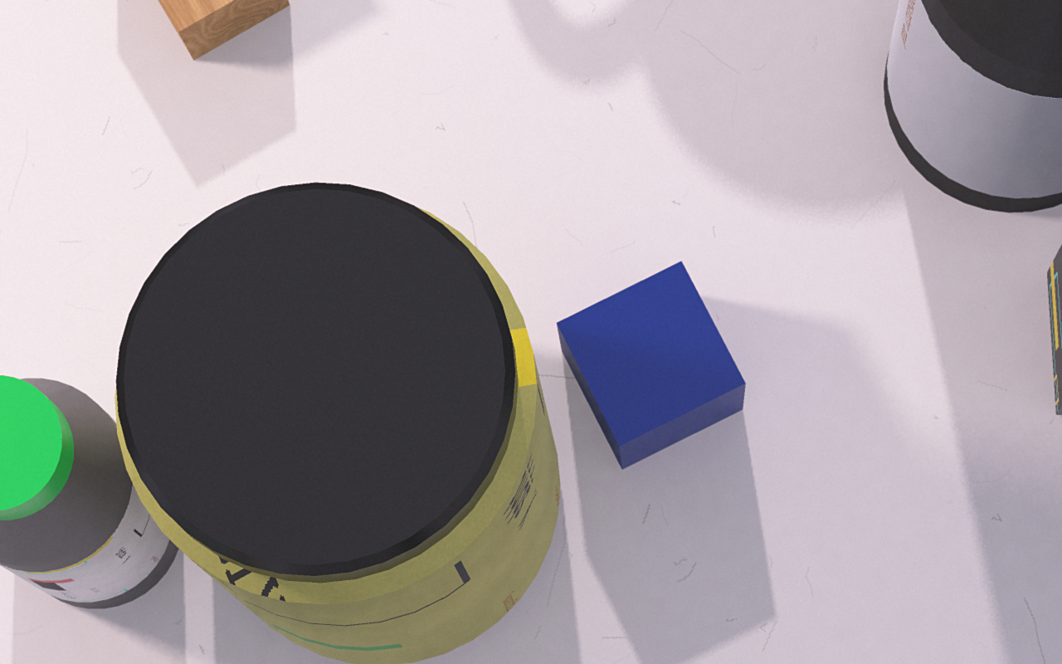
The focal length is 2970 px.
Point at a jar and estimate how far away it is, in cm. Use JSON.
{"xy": [341, 422], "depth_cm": 60.8}
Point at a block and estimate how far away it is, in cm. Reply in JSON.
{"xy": [651, 364], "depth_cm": 72.7}
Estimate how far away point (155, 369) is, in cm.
61.2
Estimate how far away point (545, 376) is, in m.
0.763
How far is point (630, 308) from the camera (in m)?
0.730
